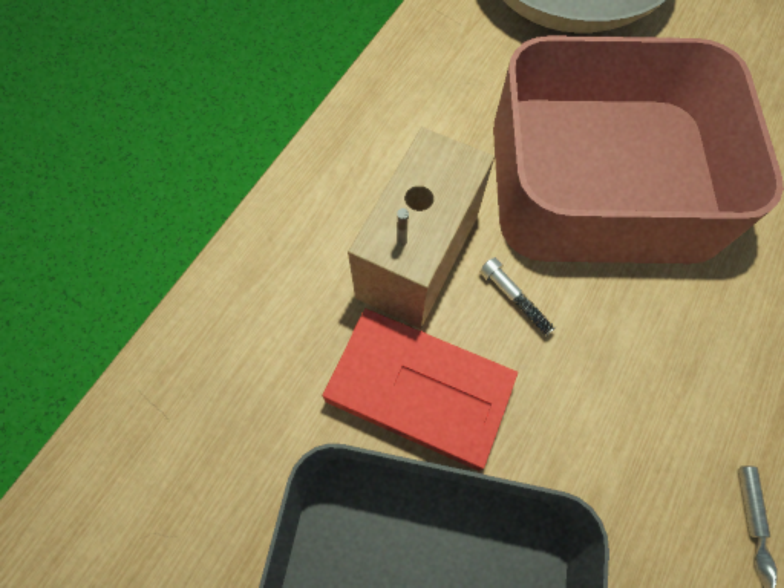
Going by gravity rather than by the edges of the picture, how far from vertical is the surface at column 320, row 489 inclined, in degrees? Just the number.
90

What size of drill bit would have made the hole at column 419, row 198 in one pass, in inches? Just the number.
0.7

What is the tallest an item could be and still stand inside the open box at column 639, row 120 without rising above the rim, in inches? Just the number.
2.4

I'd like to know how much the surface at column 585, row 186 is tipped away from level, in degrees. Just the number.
0

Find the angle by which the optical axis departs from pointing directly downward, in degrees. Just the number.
22

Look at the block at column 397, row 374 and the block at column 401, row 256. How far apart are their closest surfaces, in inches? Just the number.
0.3

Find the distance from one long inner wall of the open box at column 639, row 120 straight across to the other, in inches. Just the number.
5.5

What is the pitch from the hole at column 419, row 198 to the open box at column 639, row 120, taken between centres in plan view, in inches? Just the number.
6.3

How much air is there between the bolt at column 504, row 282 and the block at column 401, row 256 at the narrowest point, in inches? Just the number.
0.7

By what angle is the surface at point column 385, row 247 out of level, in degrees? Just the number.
0

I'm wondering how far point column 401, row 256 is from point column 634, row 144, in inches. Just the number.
9.3

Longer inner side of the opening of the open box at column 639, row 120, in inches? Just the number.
6.2

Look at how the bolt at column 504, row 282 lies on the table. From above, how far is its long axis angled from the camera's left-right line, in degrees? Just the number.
52

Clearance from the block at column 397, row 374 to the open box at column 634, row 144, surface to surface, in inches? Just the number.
3.5

